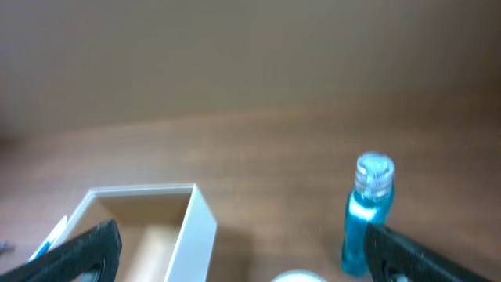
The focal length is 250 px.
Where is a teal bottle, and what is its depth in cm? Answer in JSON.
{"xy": [371, 195], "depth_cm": 23.7}
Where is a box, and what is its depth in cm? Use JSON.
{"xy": [160, 214], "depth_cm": 42.0}
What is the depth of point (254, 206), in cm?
43.4
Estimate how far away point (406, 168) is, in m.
0.424
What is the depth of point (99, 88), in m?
0.680
